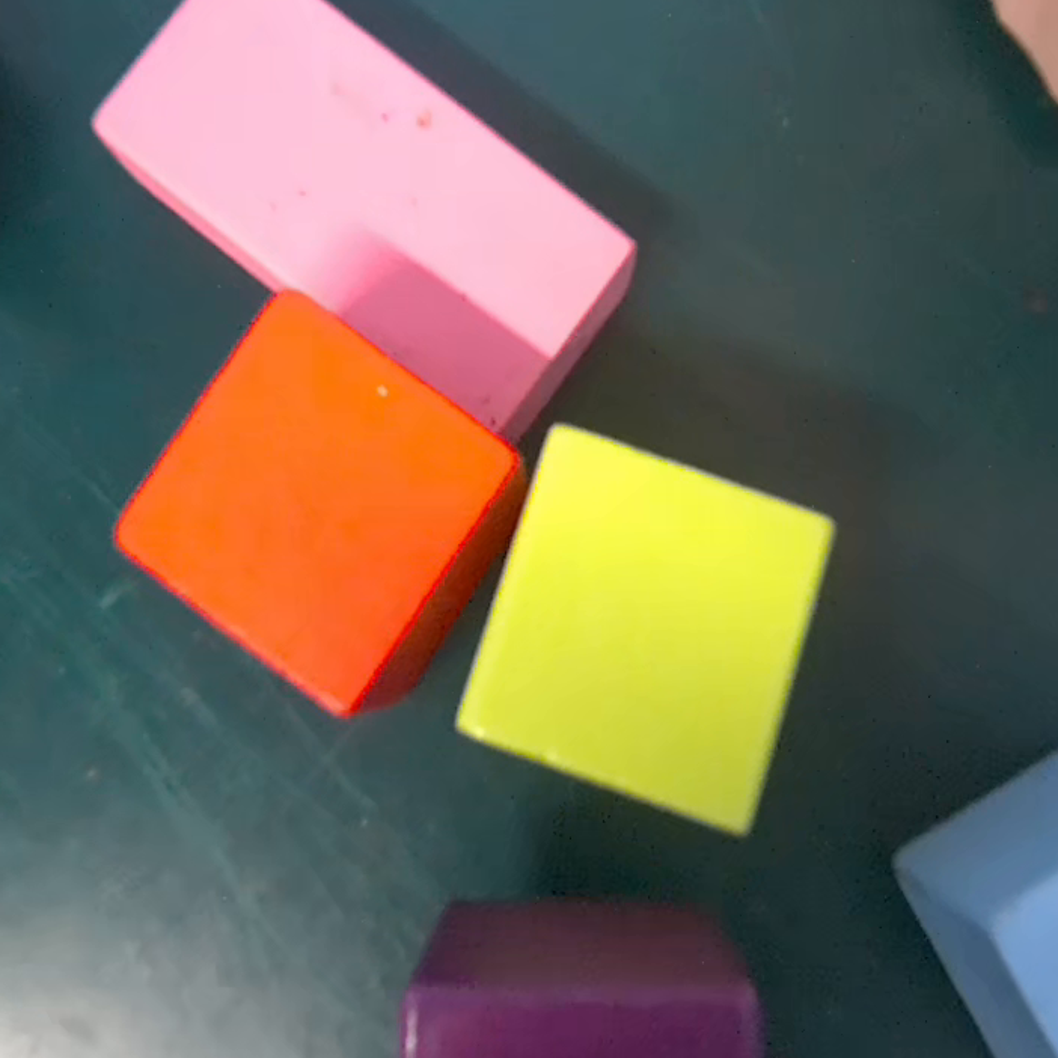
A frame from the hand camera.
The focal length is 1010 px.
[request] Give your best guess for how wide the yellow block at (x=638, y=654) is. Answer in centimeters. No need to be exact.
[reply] 3cm
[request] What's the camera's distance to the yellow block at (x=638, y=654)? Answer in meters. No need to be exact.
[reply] 0.10m
